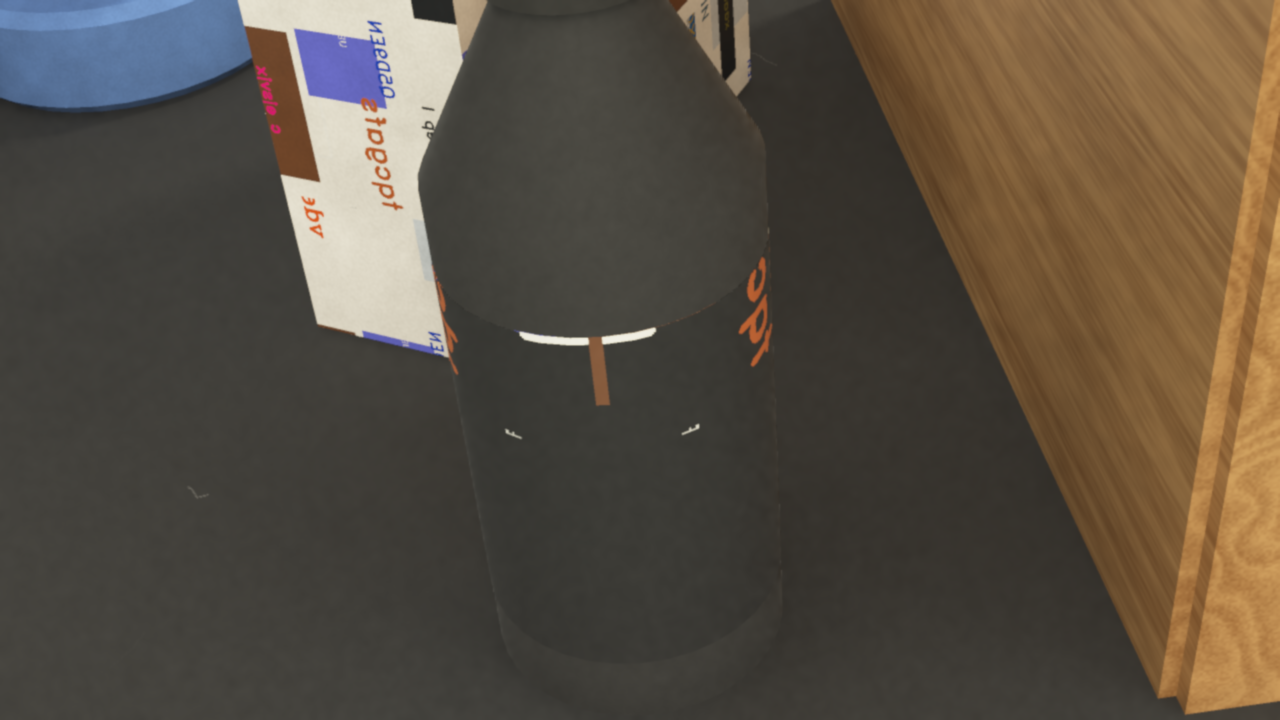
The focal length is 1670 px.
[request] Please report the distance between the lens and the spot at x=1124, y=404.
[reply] 0.314 m
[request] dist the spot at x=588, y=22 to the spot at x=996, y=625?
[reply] 0.155 m
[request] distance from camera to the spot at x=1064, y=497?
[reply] 0.362 m
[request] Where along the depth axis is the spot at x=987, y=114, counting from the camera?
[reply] 0.383 m
